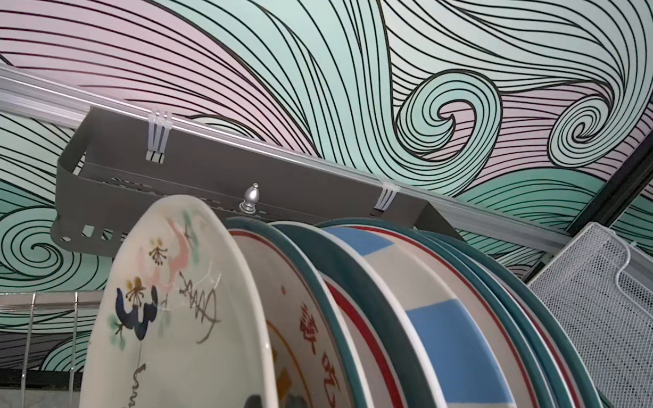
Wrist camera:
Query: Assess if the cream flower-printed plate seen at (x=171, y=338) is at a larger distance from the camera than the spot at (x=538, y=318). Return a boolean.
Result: False
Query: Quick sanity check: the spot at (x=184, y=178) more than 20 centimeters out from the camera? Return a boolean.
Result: True
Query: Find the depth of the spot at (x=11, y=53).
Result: Maybe 29.0 centimeters.
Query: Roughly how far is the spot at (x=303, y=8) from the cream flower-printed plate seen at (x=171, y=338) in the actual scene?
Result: I get 31.9 centimeters.
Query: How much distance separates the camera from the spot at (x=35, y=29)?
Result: Close to 28.9 centimeters.
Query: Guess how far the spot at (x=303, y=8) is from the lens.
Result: 35.7 centimeters or so.
